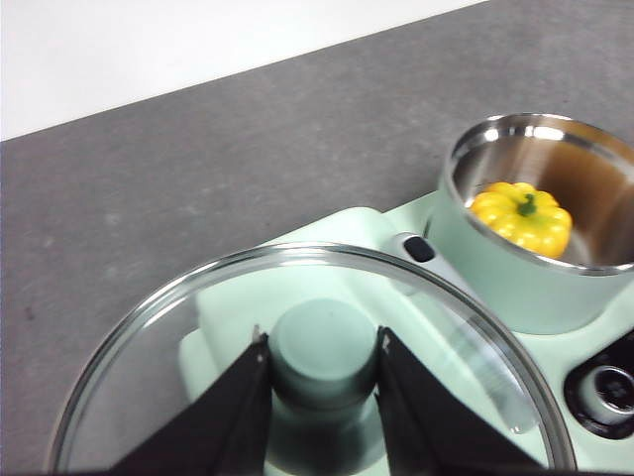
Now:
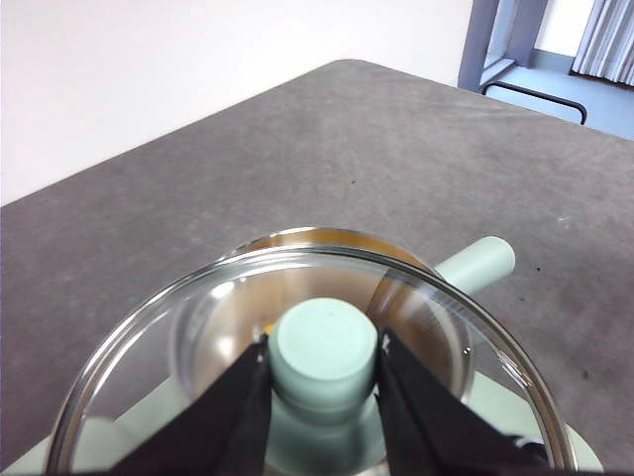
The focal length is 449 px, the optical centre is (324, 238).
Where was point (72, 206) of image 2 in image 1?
[319, 75]
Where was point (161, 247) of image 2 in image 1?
[387, 121]
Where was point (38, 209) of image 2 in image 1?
[294, 72]
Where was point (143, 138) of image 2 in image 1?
[376, 27]
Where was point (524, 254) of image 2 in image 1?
out of view
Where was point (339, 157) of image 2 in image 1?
[555, 75]
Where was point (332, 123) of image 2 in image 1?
[554, 41]
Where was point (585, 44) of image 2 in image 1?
out of view
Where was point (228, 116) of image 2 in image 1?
[452, 19]
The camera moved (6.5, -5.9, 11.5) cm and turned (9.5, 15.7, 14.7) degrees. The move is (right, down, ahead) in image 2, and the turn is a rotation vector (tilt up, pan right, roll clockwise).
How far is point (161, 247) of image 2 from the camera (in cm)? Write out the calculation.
In image 1: (387, 121)
Lens distortion: small
Corrected for the turn = (387, 121) rotated by (-9.5, -15.7, -14.7) degrees = (242, 201)
Disparity in x = 242 − 161 = 81 px
Pixels from centre = 242 − 324 = -82 px
Depth = (focal length × move right − pixels from centre × move ahead) ÷ disparity = (449 × 6.5 − (-82) × 11.5) ÷ 81 = (2918.5 − (-943)) ÷ 81 = 3861.5 ÷ 81 = 47.7 cm
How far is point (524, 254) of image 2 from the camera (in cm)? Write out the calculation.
In image 1: out of view, so can't triangulate
Estimated depth ≈ 49.4 cm
